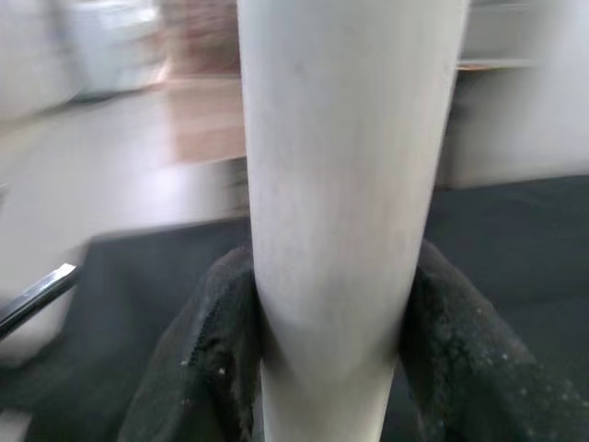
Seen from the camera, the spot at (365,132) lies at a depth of 5.5 cm.
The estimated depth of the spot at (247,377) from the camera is 6.5 cm.
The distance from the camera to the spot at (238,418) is 6.1 cm.
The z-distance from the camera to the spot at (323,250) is 6.1 cm.
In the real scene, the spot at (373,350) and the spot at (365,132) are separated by 4.3 cm, point to point.
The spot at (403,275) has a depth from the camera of 6.7 cm.
